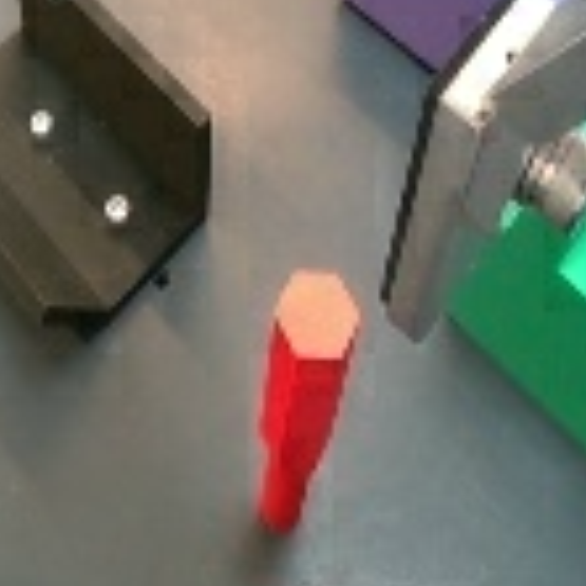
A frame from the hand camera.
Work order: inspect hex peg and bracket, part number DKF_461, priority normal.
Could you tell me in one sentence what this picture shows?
A red six-sided peg stands upright between a dark angled bracket on the left and a metal gripper jaw on the right, with parts of a green and a purple object also in view.
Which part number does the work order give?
The work order gives part number DKF_461.
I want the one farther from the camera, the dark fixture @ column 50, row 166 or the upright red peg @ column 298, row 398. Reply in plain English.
That's the dark fixture.
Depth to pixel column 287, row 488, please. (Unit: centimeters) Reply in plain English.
Estimated at 27.3 cm.
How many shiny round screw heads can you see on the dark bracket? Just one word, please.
Two
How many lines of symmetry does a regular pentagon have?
A regular pentagon has five lines of symmetry.
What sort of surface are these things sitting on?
They are on a plain, smooth grey surface.
